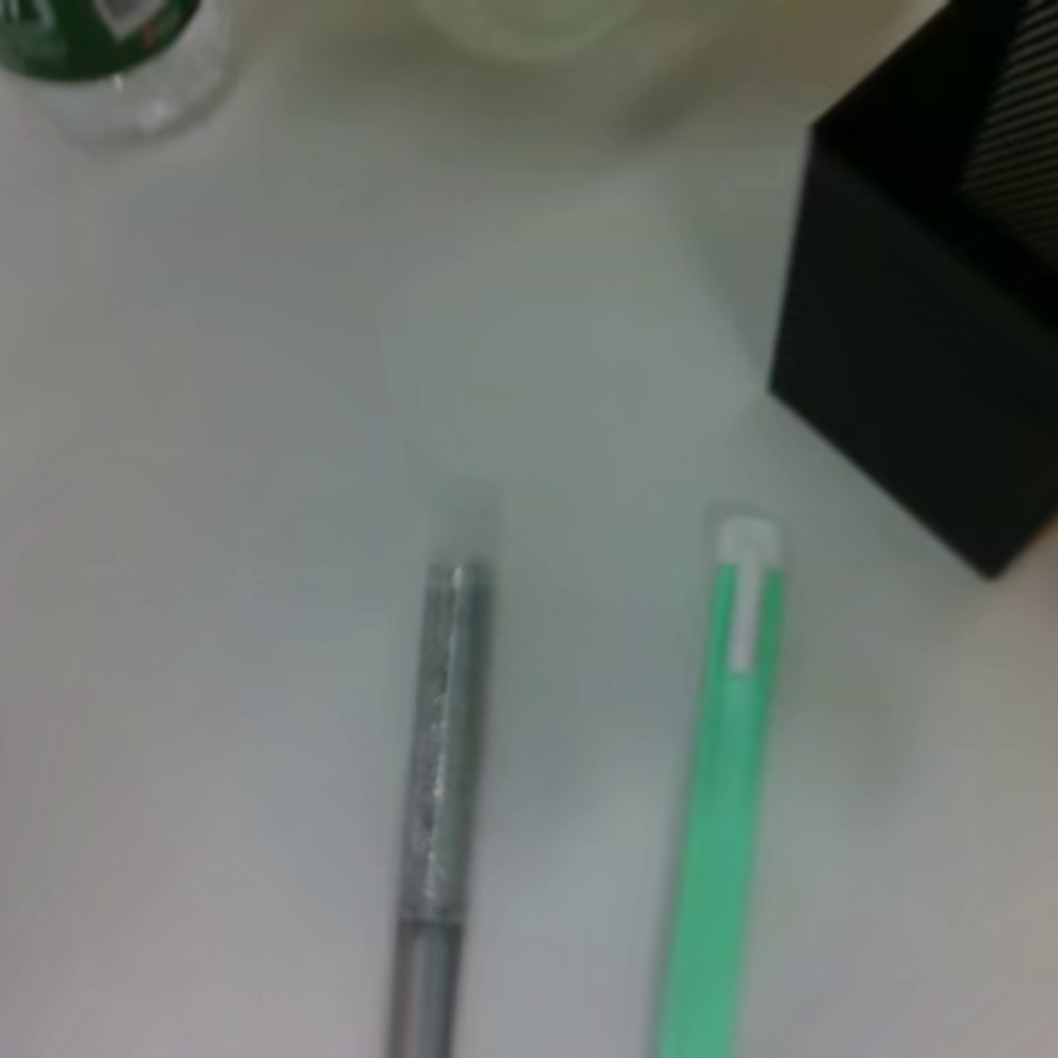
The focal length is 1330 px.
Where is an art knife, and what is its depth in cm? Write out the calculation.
Pixel: (717, 796)
Opposite edges: (692, 784), (762, 793)
Apparent span = sqrt((762 - 692)^2 + (793 - 784)^2) = 71 px
Actual span ≈ 1.5 cm
Distance = focal length * actual span / apparent span = 1330 * 1.5 / 71 = 28.1 cm
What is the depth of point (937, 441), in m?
0.27
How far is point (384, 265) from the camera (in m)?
0.33
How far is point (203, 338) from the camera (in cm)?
32.7
